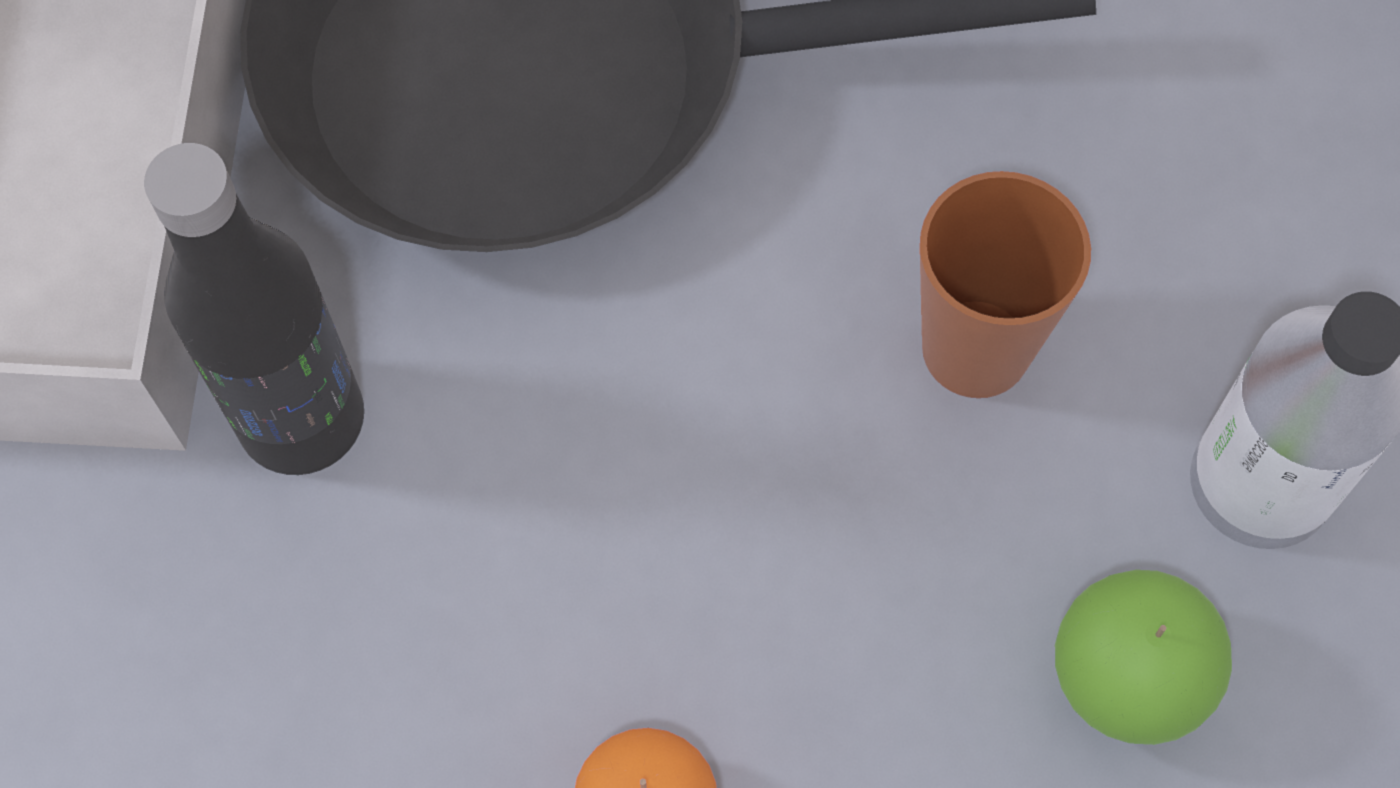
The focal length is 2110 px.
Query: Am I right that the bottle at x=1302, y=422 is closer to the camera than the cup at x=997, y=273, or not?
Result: yes
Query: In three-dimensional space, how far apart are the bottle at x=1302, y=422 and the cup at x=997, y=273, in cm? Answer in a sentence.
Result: The straight-line distance between the bottle at x=1302, y=422 and the cup at x=997, y=273 is 18.1 centimeters.
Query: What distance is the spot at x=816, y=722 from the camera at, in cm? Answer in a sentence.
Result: From where the picture was taken, the spot at x=816, y=722 is about 92.6 centimeters away.
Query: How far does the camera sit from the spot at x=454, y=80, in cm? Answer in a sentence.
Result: As far as I can tell, the spot at x=454, y=80 is 104.5 centimeters from the camera.
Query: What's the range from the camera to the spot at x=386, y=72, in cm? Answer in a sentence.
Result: The z-distance from the camera to the spot at x=386, y=72 is 104.7 centimeters.
